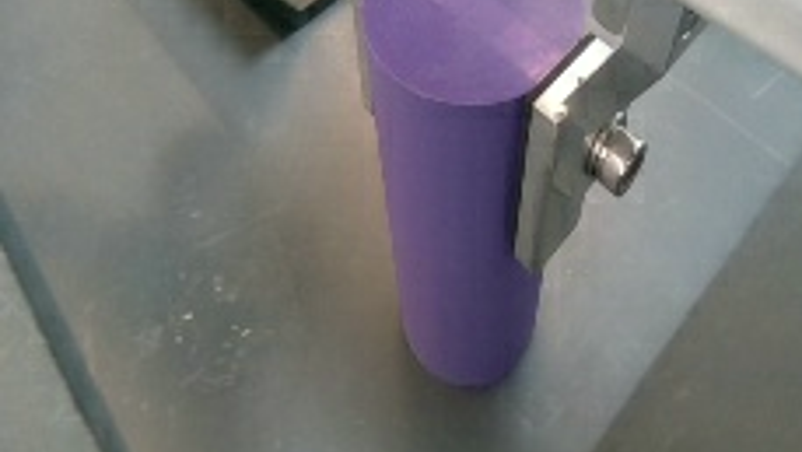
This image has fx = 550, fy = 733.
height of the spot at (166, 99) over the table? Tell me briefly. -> Its height is 0.0 inches.
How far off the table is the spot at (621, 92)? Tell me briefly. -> It's 3.8 inches up.
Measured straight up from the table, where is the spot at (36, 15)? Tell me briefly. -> Its height is 0.0 inches.
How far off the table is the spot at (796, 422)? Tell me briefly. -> Its height is 1.9 inches.
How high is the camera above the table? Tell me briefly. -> It's 6.9 inches up.
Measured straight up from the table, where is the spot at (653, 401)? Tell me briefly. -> It's 0.7 inches up.
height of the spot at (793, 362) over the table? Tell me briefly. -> It's 1.6 inches up.
